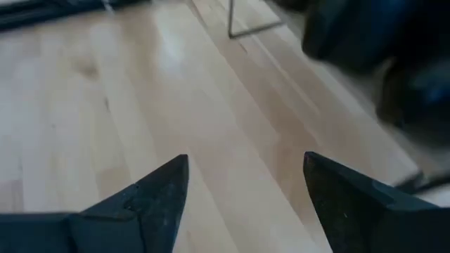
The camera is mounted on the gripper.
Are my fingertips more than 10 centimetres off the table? yes
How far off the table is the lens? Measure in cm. 32.6 centimetres
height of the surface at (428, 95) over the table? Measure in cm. 20.1 centimetres
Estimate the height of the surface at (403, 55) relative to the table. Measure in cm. 19.6 centimetres
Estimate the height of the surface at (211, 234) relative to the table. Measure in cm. 0.0 centimetres
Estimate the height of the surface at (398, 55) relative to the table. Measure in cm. 19.3 centimetres
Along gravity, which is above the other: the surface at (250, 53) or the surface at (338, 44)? the surface at (338, 44)
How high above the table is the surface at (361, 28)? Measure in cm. 20.9 centimetres
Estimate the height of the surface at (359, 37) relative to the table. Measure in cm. 20.2 centimetres
